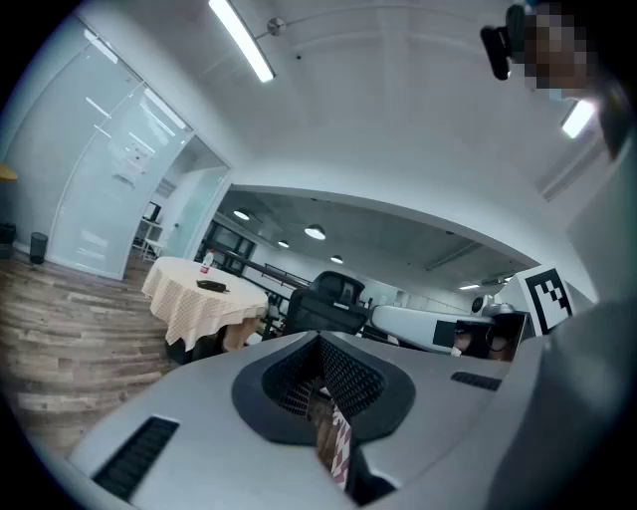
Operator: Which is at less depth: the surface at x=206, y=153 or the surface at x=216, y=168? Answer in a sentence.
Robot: Of the two, the surface at x=206, y=153 and the surface at x=216, y=168, the one nearest the camera is the surface at x=206, y=153.
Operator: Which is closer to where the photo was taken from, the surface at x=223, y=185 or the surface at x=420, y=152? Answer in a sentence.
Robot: Of the surface at x=223, y=185 and the surface at x=420, y=152, the shallower in depth is the surface at x=420, y=152.
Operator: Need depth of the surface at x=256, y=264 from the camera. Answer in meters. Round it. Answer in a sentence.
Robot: Measured from the camera, the surface at x=256, y=264 is 1.9 m away.
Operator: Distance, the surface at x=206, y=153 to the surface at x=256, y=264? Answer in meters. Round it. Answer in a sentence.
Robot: The surface at x=206, y=153 and the surface at x=256, y=264 sit about 2.1 m from each other.
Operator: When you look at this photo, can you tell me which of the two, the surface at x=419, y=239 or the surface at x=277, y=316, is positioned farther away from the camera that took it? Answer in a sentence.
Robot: When the surface at x=419, y=239 and the surface at x=277, y=316 are compared by camera distance, the farther is the surface at x=419, y=239.
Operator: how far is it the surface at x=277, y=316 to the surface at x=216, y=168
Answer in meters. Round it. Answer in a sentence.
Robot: The segment joining the surface at x=277, y=316 and the surface at x=216, y=168 has a length of 3.0 m.
